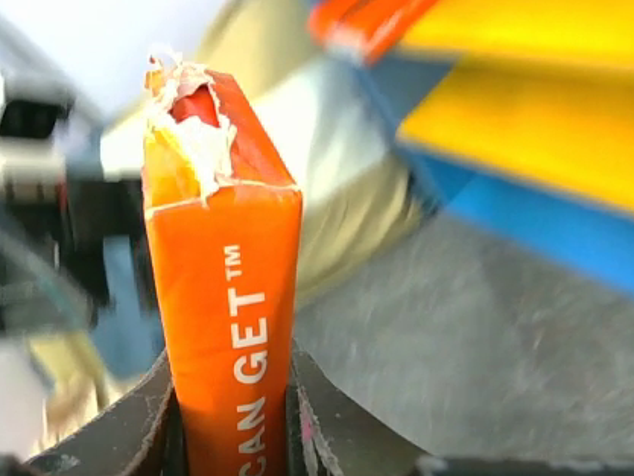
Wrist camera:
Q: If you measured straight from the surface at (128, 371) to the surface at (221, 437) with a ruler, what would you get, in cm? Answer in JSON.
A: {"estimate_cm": 73.5}
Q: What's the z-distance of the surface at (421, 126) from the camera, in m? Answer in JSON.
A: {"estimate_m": 0.618}
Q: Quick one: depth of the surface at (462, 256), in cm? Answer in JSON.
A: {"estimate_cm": 67.5}
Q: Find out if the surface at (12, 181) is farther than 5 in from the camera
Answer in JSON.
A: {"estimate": true}
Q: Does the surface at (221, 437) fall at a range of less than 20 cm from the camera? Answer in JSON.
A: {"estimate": true}
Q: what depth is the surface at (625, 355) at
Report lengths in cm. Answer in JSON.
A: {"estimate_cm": 51.7}
